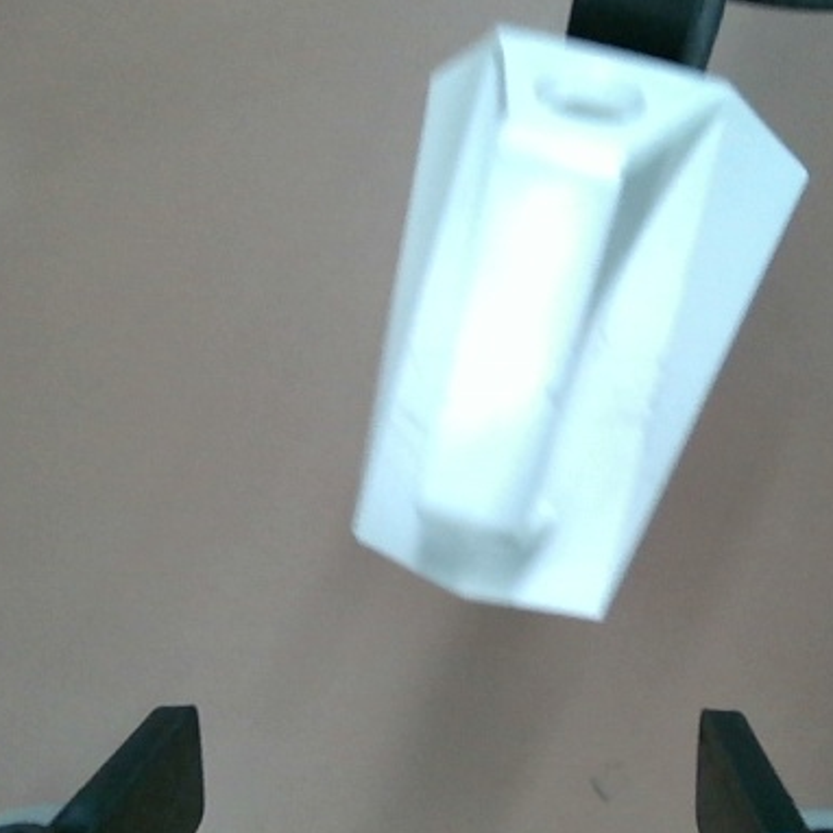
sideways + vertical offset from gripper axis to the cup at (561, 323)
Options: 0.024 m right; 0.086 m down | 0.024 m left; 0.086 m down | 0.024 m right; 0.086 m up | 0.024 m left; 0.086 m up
0.024 m right; 0.086 m up
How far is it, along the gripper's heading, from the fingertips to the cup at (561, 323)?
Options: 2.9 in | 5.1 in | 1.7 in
1.7 in
